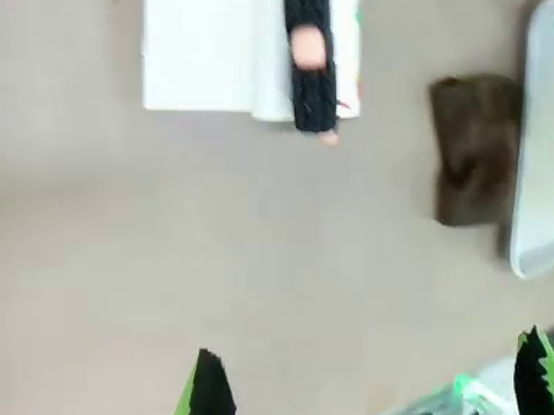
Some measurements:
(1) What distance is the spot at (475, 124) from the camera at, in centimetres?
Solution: Maybe 50.0 centimetres.
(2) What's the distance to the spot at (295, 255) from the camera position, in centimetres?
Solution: Around 45.0 centimetres.
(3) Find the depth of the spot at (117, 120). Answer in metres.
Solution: About 0.345 metres from the camera.
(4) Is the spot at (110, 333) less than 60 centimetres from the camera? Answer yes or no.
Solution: Yes
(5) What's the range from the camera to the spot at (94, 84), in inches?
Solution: It's roughly 13.0 inches from the lens.
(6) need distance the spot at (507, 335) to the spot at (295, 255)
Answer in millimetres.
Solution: The distance is about 415 millimetres.
